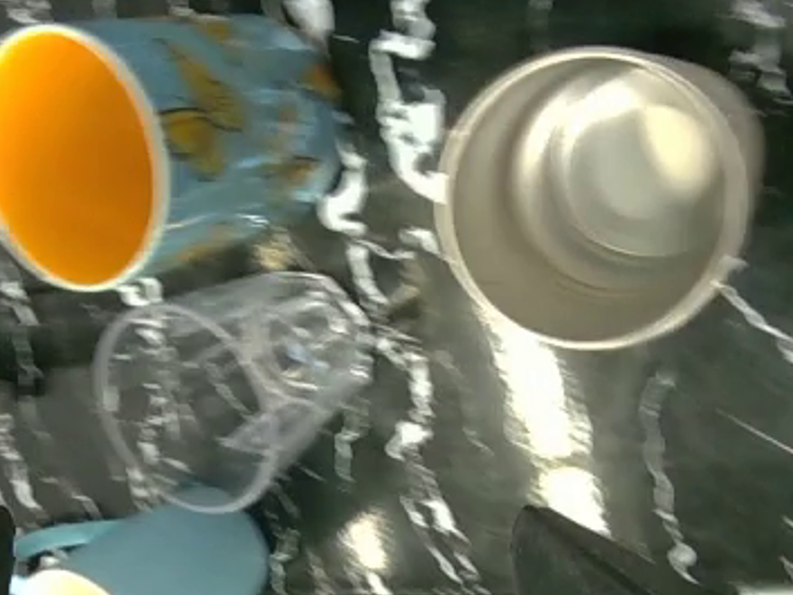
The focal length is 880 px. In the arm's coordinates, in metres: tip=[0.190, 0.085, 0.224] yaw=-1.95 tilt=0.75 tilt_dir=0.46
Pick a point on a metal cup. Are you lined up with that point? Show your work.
Metal cup: at (598, 194)
Where the gripper would land if lowered straight down: (530, 330)
Offset right in the image ≈ -0.005 m, ignoring height (the point only appears right of the landing spot because of the viewpoint)
Offset up in the image ≈ 0.028 m
Image right, in the arm's axes = (cos(yaw), sin(yaw)) = (cos(-1.95), sin(-1.95)) = (-0.370, -0.929)
Image up, in the arm's axes = (-sin(yaw), cos(yaw)) = (0.929, -0.370)
Move = offset right × image right + offset up × image up = -0.005 × (-0.370, -0.929) + 0.028 × (0.929, -0.370) = (0.028, -0.006) m
New position = tip + move = (0.190, 0.085) + (0.028, -0.006) = (0.218, 0.079) m
Length of the move = √(0.028² + (-0.006)²) = 0.029 m
Lined up (within 0.02 m)? 0.029 ≥ 0.02, so no
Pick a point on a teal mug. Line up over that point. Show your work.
Teal mug: at (126, 147)
Where the gripper would land if lowered straight down: (530, 330)
Offset right in the image ≈ -0.163 m
Offset up in the image ≈ 0.042 m
Image right, in the arm's axes = (cos(yaw), sin(yaw)) = (cos(-1.95), sin(-1.95)) = (-0.370, -0.929)
Image up, in the arm's axes = (-sin(yaw), cos(yaw)) = (0.929, -0.370)
Move = offset right × image right + offset up × image up = -0.163 × (-0.370, -0.929) + 0.042 × (0.929, -0.370) = (0.099, 0.136) m
New position = tip + move = (0.190, 0.085) + (0.099, 0.136) = (0.289, 0.221) m
Length of the move = √(0.099² + 0.136²) = 0.168 m
Lined up before moving (within 0.02 m)? 0.168 ≥ 0.02, so no
